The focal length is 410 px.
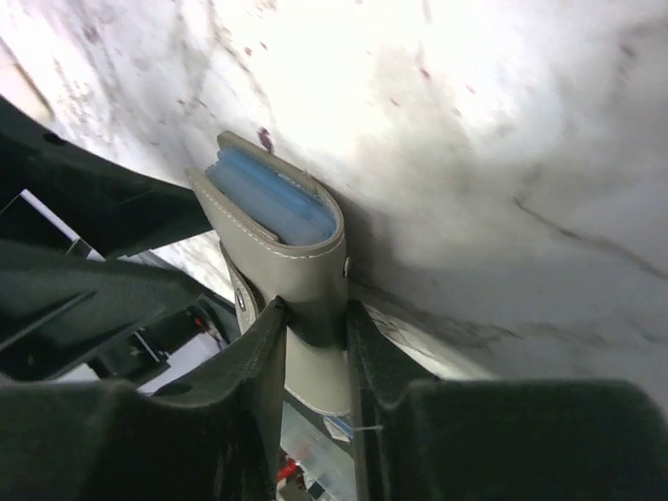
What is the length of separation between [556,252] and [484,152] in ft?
0.079

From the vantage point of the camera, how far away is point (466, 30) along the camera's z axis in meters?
0.067

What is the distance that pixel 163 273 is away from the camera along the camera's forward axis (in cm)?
15.2

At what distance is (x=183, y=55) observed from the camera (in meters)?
0.147

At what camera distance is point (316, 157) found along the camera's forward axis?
12.2 cm

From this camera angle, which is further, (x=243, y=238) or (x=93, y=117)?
(x=93, y=117)

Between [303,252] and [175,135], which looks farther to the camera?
[175,135]

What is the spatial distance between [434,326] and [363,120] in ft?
0.225

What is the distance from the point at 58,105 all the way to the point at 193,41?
0.390 m

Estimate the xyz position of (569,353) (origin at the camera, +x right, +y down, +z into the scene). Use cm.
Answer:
(5.3, 2.3, 9.3)

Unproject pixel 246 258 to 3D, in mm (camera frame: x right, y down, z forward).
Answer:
(-30, 2, 137)

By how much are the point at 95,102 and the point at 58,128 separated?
321 millimetres

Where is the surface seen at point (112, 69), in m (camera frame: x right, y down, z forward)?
(-0.121, -0.099, 0.218)

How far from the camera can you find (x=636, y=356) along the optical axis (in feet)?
0.263

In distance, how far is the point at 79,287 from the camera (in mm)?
145

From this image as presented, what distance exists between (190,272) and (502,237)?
15.50 inches

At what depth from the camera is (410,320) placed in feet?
0.459

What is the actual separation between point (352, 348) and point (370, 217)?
0.129 ft

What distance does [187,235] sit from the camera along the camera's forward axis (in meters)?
0.208

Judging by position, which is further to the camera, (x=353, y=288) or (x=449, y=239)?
(x=353, y=288)

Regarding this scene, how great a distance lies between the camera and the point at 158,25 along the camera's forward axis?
147 millimetres

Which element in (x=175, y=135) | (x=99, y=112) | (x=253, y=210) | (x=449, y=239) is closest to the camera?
(x=449, y=239)

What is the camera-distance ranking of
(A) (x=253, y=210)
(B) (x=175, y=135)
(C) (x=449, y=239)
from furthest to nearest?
(B) (x=175, y=135) → (A) (x=253, y=210) → (C) (x=449, y=239)
